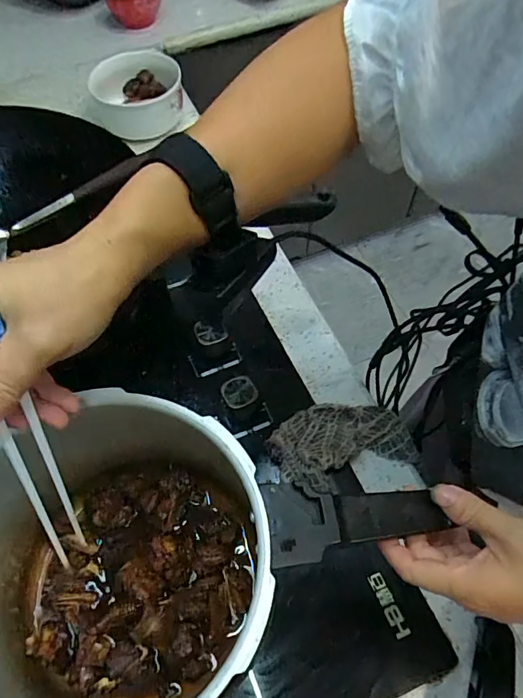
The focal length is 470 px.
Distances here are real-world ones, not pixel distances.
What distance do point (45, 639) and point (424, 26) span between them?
46.6 cm

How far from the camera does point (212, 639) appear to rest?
13.27 inches

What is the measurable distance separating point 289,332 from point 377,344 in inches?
41.58

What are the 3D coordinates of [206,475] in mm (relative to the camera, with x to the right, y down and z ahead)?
(-50, 117, 405)

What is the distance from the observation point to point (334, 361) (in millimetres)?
589

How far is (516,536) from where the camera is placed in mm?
257

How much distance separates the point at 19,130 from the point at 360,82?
0.462 metres

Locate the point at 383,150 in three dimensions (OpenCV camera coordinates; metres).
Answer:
(0.080, -0.127, 0.338)

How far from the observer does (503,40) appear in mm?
259

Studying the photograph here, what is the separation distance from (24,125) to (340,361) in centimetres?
46.8

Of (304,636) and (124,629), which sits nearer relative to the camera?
(124,629)

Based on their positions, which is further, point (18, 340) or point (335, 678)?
point (335, 678)

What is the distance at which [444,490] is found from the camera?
301 millimetres

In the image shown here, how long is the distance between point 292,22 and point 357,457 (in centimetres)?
100.2

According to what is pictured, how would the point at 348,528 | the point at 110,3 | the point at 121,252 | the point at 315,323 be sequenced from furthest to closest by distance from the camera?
the point at 110,3
the point at 315,323
the point at 348,528
the point at 121,252

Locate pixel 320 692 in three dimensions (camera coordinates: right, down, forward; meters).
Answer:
(0.054, 0.316, 0.389)

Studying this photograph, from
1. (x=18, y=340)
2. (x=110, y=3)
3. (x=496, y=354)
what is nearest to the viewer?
(x=18, y=340)

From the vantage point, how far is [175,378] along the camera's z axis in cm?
56.8

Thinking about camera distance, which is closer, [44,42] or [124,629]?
[124,629]

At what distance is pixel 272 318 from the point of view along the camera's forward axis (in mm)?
629

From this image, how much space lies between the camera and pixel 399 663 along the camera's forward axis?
40.3cm

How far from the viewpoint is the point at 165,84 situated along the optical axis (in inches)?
33.32

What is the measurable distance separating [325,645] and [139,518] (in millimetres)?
216
